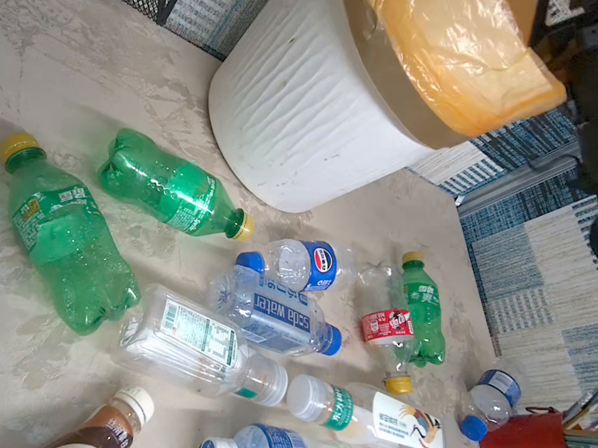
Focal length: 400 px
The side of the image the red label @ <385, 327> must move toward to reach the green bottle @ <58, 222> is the left.
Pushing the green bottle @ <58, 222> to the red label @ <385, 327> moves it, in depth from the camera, farther
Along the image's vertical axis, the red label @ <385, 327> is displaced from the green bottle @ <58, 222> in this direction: down.
